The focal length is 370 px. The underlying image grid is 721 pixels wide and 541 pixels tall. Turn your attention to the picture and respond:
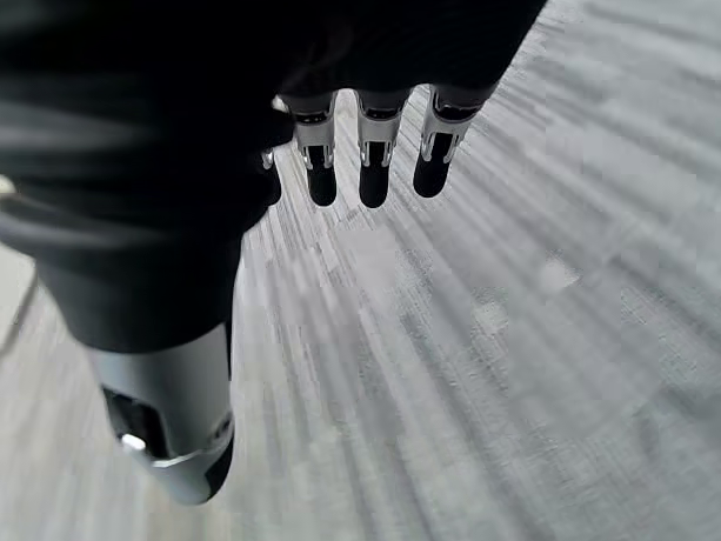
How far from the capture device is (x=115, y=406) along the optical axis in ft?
0.20

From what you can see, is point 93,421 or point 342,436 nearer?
point 342,436

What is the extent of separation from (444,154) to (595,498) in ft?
1.37

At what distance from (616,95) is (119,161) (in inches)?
29.81

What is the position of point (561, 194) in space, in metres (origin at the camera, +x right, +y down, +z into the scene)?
(0.302, -0.114, 0.582)

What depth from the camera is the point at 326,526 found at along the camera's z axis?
1.726 ft

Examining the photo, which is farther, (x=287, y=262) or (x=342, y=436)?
(x=287, y=262)

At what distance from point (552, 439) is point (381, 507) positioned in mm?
240

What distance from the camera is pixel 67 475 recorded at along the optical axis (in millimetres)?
1008

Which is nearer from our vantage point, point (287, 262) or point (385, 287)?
point (385, 287)

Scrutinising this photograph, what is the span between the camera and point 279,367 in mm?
748

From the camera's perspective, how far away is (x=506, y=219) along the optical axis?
615 millimetres

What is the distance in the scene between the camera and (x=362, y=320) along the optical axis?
2.230 feet

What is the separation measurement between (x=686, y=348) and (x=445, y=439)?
11.27 inches

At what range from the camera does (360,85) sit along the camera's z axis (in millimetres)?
94

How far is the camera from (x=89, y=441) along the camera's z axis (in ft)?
3.37

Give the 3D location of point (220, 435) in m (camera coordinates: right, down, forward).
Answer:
(-0.030, 0.036, 0.077)

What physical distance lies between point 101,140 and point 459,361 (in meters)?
0.55

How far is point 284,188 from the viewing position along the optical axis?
1.09m

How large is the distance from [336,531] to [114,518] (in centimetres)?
66.1

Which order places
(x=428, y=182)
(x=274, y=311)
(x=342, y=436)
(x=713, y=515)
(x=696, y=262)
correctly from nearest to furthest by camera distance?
(x=428, y=182), (x=713, y=515), (x=696, y=262), (x=342, y=436), (x=274, y=311)

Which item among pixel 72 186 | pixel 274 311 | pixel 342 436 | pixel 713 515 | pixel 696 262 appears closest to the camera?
pixel 72 186

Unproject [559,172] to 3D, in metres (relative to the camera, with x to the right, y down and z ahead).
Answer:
(0.309, -0.153, 0.605)
